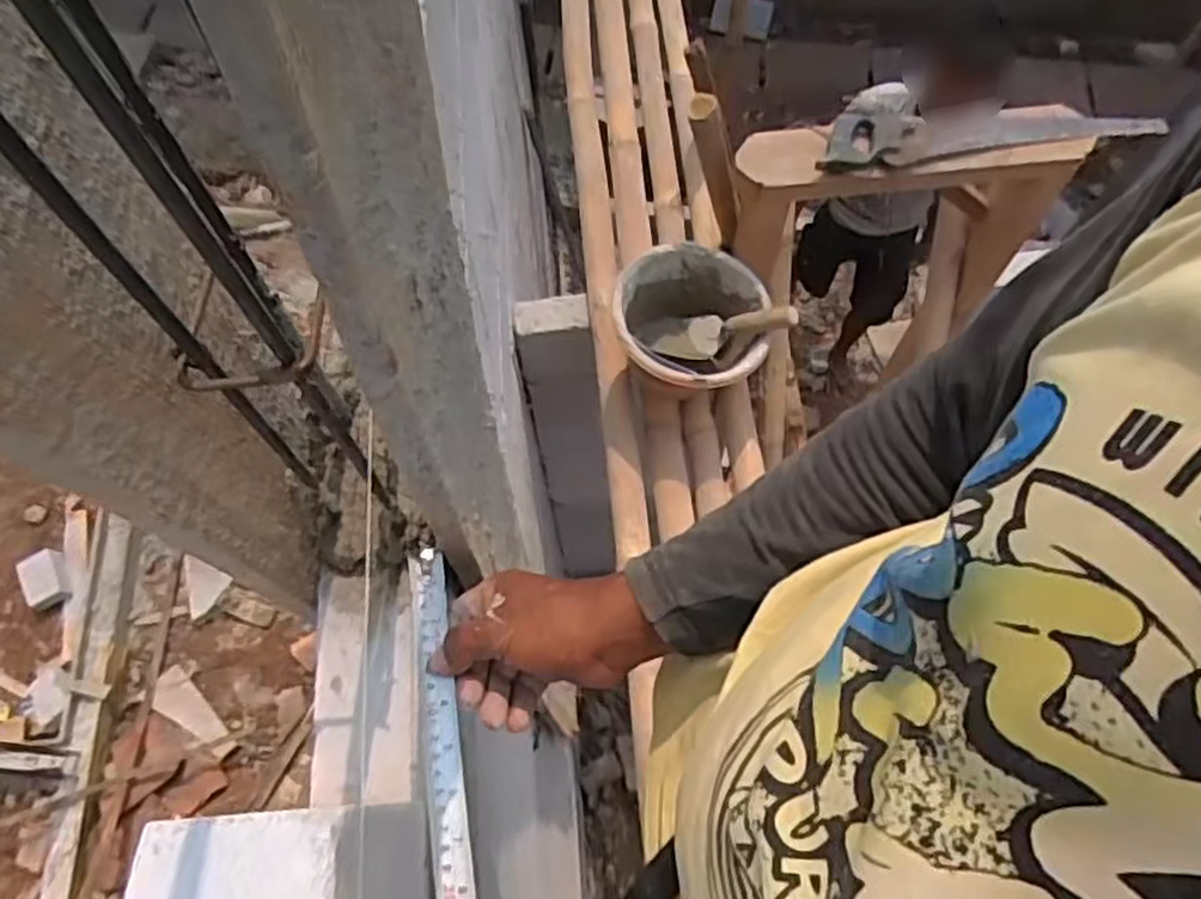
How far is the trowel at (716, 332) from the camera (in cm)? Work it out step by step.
Opposite edges: (637, 337), (798, 320)
Physical size: about 27.0 cm
Apparent size = sqrt((798 - 637)^2 + (337 - 320)^2) = 162 px
Focal length: about 820 px
Distance = focal length * physical size / apparent size = 820 * 27.0 / 162 = 136.7 cm
